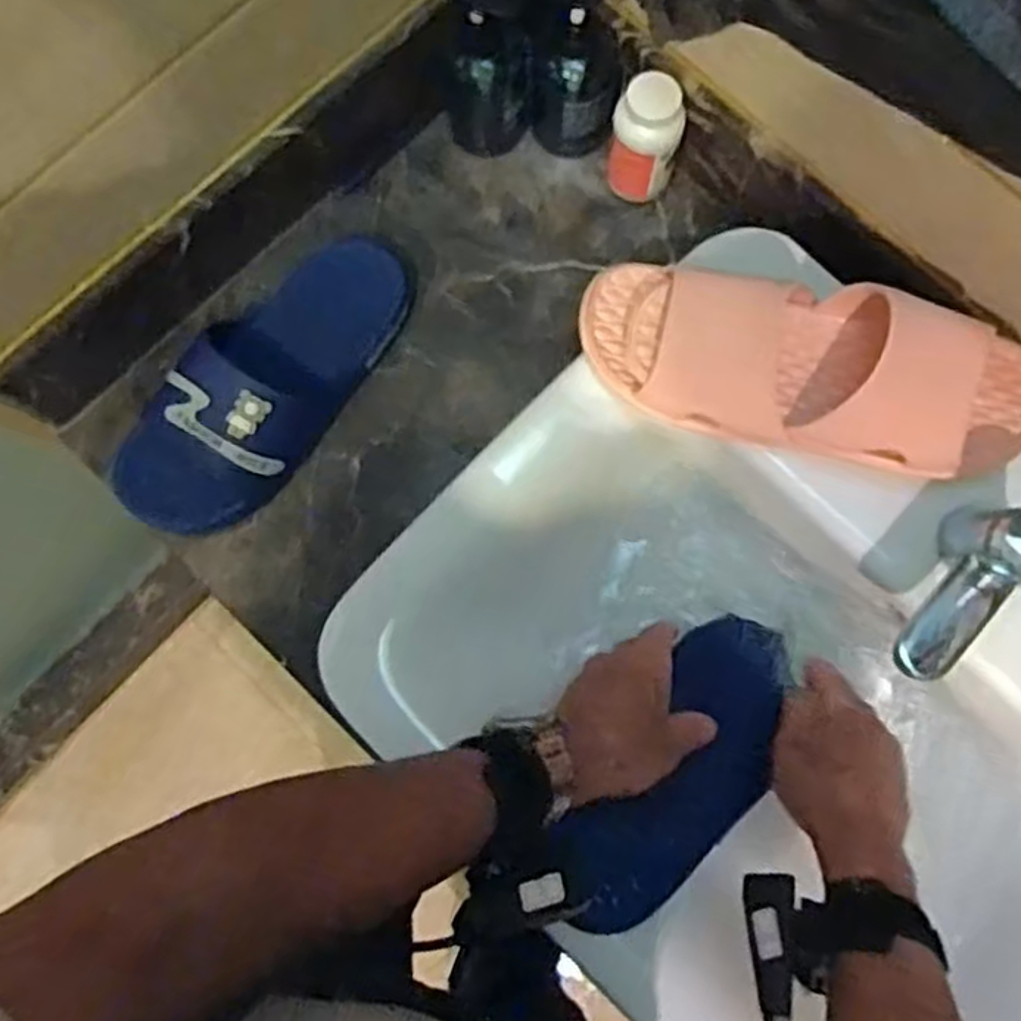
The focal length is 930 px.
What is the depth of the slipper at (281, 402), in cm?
70.3
